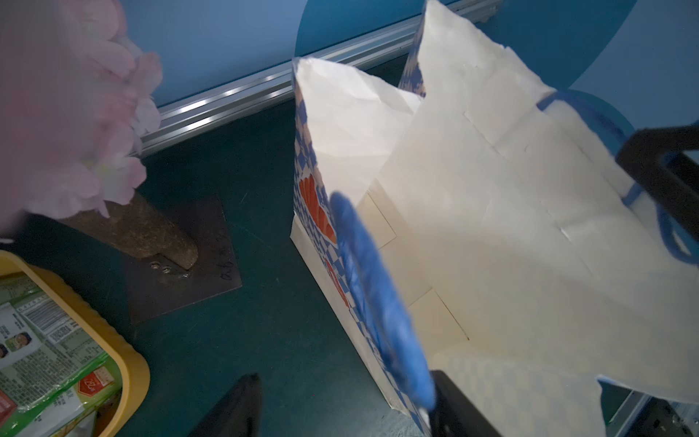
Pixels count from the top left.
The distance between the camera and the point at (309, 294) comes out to 14.0 inches.
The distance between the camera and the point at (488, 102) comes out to 6.2 inches.
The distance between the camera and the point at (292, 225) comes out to 13.7 inches.
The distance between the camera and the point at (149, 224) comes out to 9.3 inches.
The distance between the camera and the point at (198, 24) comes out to 11.4 inches.
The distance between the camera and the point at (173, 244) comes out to 11.2 inches.
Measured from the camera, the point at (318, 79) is 4.6 inches away.
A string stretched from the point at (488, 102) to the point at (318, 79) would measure 4.4 inches.
